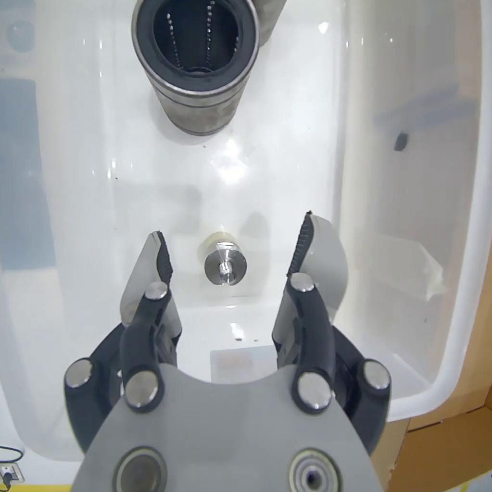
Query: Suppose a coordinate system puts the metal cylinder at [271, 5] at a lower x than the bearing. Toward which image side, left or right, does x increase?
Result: left
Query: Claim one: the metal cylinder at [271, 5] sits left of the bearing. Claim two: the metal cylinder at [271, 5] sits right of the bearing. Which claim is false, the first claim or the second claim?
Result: the first claim
